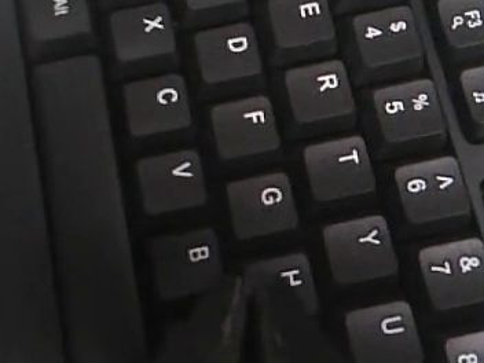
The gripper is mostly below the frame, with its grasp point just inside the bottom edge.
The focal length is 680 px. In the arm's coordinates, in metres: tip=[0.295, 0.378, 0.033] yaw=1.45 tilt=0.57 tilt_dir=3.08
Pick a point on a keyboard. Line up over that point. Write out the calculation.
Keyboard: pixel (264, 74)
Spot straight below the gripper: (249, 353)
Offset right in the image: about 0.003 m
Offset up in the image: about 0.065 m
Image right, in the arm's axes = (cos(yaw), sin(yaw)) = (cos(1.45), sin(1.45)) = (0.121, 0.993)
Image up, in the arm's axes = (-sin(yaw), cos(yaw)) = (-0.993, 0.121)
Move = offset right * image right + offset up * image up = 0.003 * (0.121, 0.993) + 0.065 * (-0.993, 0.121) = (-0.064, 0.011) m
New position = tip + move = (0.295, 0.378) + (-0.064, 0.011) = (0.231, 0.389) m
Length of the move = sqrt((-0.064)^2 + 0.011^2) = 0.065 m
Lined up before the move (within 0.02 m)? 0.065 >= 0.02, so no
